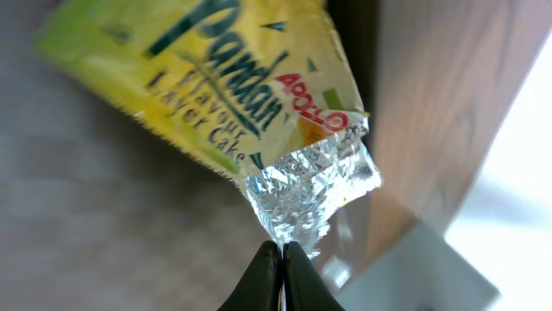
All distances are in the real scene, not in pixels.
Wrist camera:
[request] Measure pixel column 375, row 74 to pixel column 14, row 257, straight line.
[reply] roughly 14.7 centimetres
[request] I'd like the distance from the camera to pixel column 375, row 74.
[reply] That's 13.0 centimetres.
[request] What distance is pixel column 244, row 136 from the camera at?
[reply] I'd estimate 8.8 centimetres.
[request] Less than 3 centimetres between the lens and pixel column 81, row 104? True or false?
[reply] False.
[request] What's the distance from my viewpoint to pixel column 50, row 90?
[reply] The camera is 6.2 centimetres from pixel column 50, row 90.
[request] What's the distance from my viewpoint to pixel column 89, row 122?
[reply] 7.1 centimetres from the camera.
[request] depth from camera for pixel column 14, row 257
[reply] 8.0 centimetres, roughly.
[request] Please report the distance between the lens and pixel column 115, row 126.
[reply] Its depth is about 7.5 centimetres.
